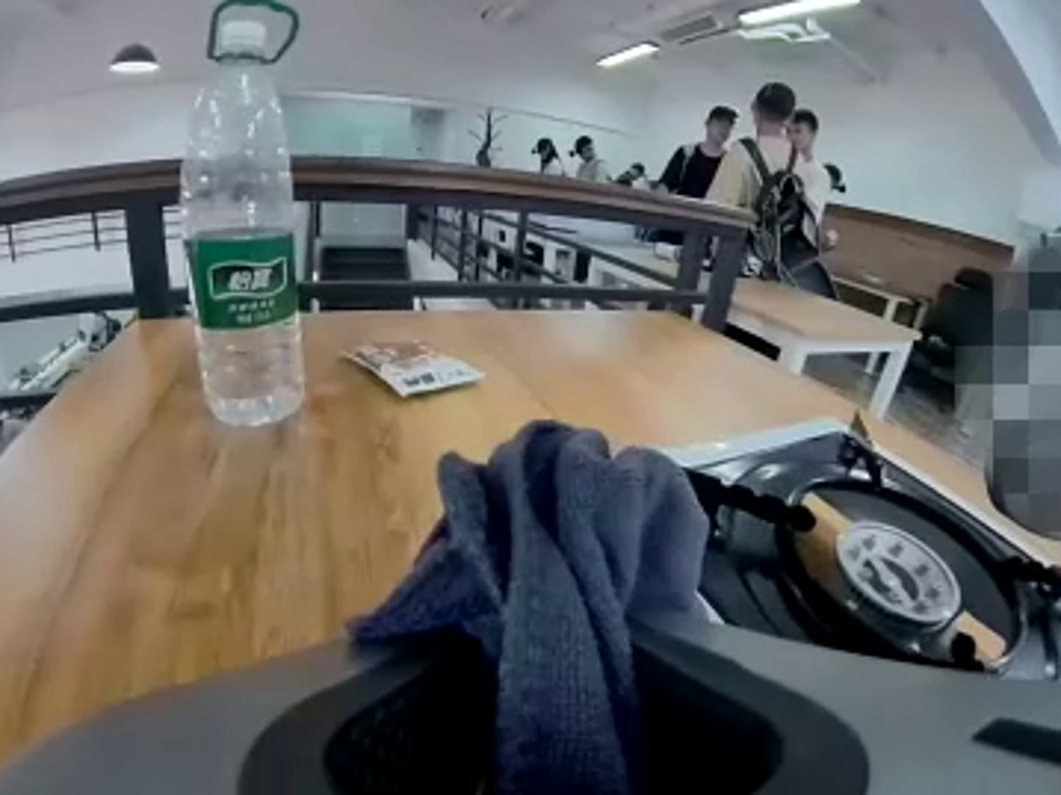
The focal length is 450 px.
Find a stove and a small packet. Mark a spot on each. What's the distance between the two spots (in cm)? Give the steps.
Stove: at (885, 563), depth ≈ 18.0 cm
Small packet: at (409, 367), depth ≈ 44.1 cm
Offset across the image ≈ 31.9 cm
Depth offset = 44.1 - 18.0 = 26.1 cm
Straight-line distance = √(offset across the image² + depth offset²) = √(31.9² + 26.1²) = 41.2 cm
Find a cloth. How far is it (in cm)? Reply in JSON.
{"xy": [560, 645], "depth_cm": 7.1}
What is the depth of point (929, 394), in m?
2.971
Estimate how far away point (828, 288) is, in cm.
188.6
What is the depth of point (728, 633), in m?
0.083
